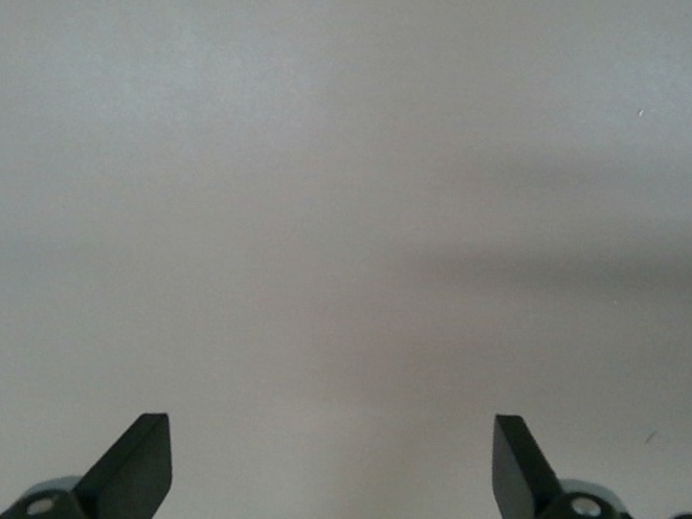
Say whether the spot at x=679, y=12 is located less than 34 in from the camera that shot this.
yes

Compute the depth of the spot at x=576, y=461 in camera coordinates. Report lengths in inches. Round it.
Somewhere near 26 in.

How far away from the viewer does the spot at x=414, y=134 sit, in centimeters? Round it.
That's 57 cm.

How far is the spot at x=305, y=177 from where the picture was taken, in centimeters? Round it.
The camera is 59 cm from the spot at x=305, y=177.

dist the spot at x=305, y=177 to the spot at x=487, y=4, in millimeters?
The distance is about 255 mm.

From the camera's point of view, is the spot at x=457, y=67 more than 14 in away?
yes

